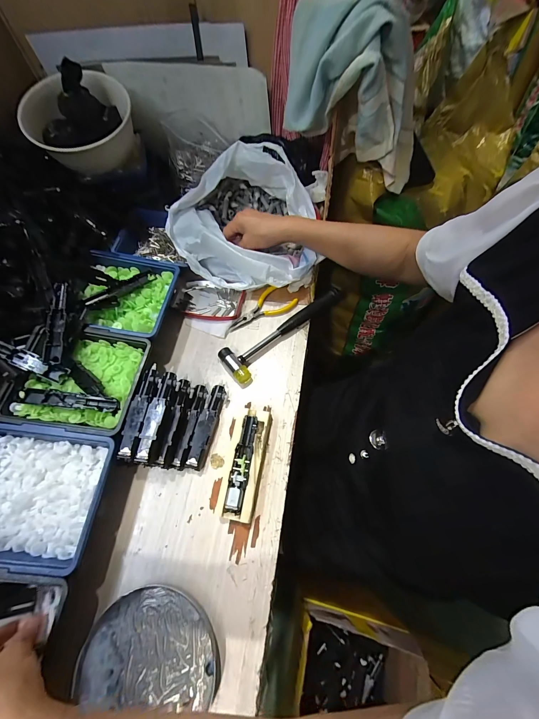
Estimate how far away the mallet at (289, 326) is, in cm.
46.3
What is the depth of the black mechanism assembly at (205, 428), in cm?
40.5
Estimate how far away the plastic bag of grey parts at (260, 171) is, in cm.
48.6
